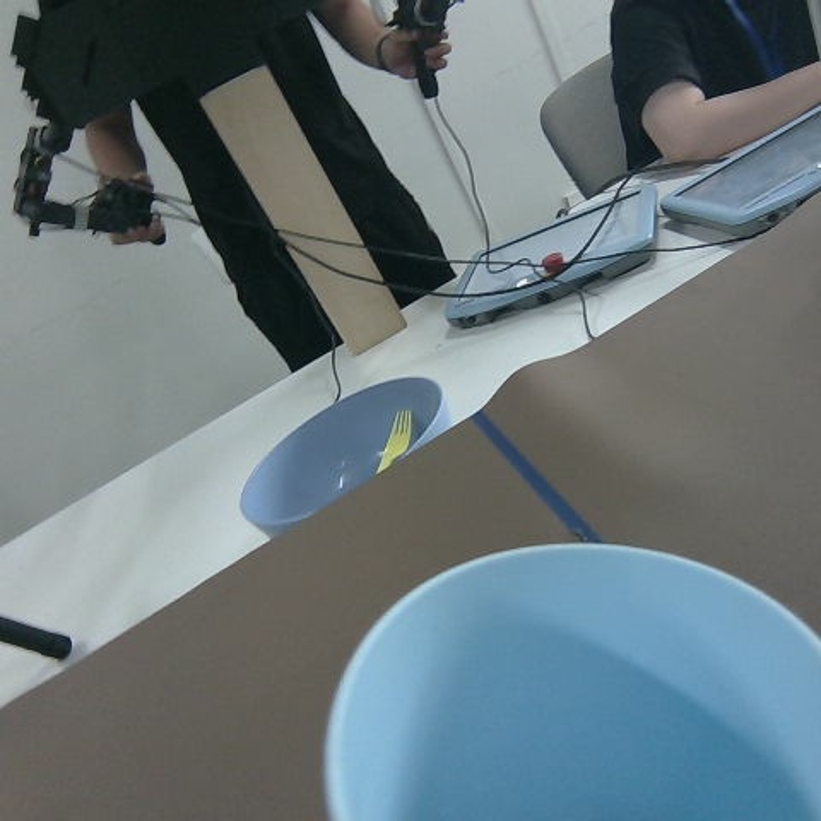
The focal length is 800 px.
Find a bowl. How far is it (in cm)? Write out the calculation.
Pixel: (327, 457)
Edges: (241, 510), (438, 386)
Size in the image = √((438 - 241)² + (510 - 386)²) = 233 px
Actual size ≈ 19.8 cm
Distance from the camera = focal length × actual size / size in the image = 800 × 19.8 / 233 = 68.0 cm
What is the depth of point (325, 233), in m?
1.103
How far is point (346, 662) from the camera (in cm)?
43.2
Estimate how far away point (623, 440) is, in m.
0.494
